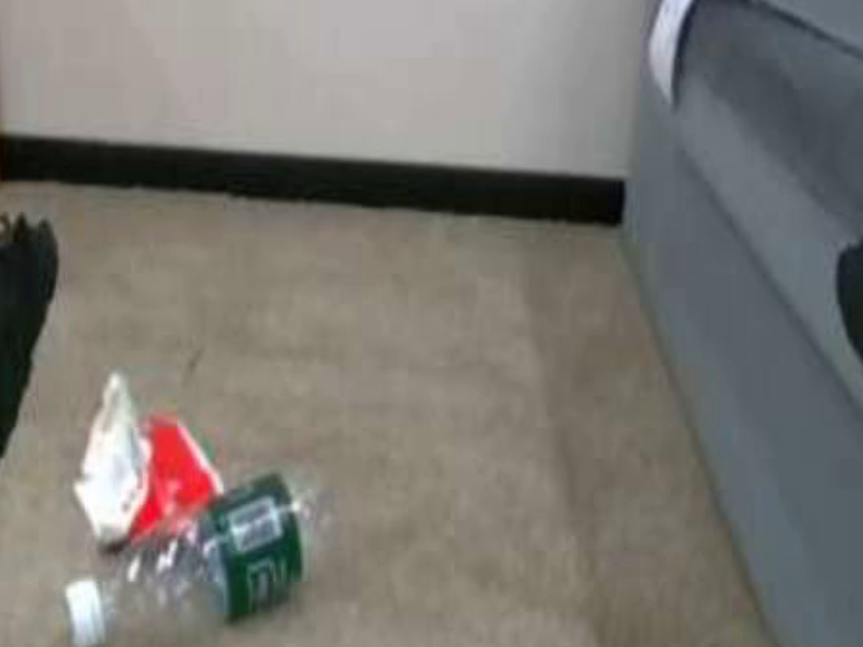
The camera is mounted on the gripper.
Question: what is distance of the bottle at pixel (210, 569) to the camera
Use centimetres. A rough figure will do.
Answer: Close to 61 centimetres.

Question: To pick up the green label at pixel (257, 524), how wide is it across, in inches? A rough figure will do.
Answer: Roughly 2 inches.

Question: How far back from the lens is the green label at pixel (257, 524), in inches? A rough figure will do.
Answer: Depth: 24 inches.

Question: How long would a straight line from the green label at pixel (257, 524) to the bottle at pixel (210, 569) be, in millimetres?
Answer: 36 millimetres

